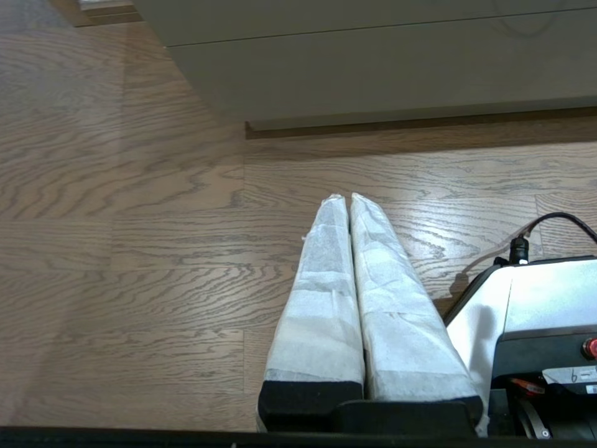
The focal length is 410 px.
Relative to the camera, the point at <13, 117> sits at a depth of 105 cm.
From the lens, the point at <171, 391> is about 85 cm away.
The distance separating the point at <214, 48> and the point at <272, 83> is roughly 13 cm.
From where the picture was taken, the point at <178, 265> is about 91 cm away.
